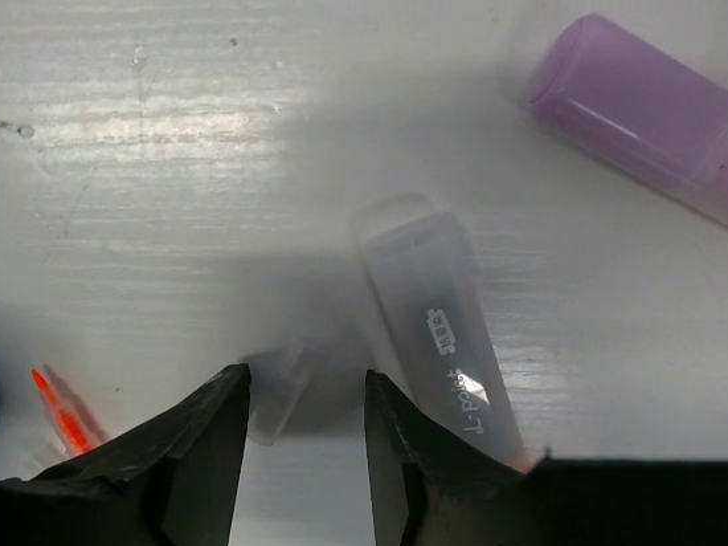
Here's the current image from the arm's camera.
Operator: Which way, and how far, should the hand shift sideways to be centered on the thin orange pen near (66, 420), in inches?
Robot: 2.7 inches to the left
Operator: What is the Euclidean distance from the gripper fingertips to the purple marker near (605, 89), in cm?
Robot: 10.2 centimetres
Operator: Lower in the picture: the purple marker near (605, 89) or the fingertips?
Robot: the fingertips
